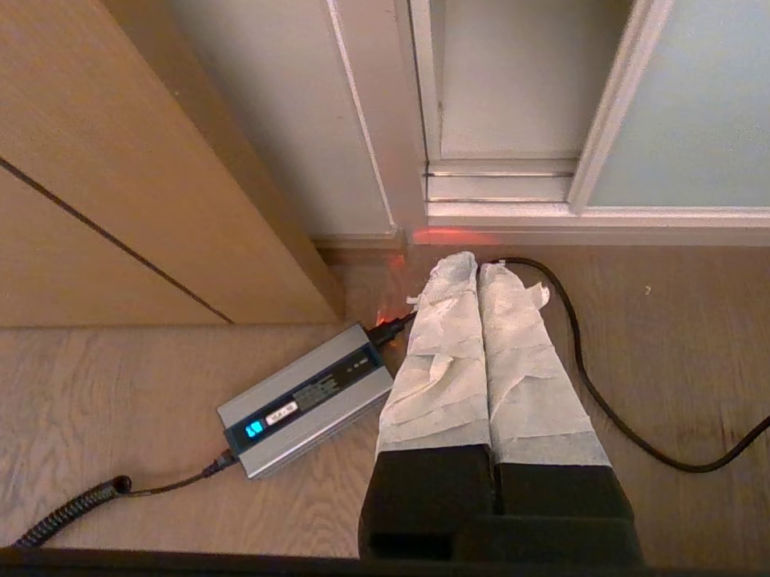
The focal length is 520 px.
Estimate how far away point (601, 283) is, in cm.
75.6
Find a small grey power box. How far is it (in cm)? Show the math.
Pixel: (290, 411)
Edges: (231, 448), (380, 357)
Apparent span = √((380 − 231)² + (448 − 357)²) = 175 px
True span ≈ 22.0 cm
Distance from the camera = focal length × true span ÷ apparent span = 520 × 22.0 ÷ 175 = 65.4 cm
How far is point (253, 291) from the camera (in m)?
0.62
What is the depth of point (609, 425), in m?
0.69
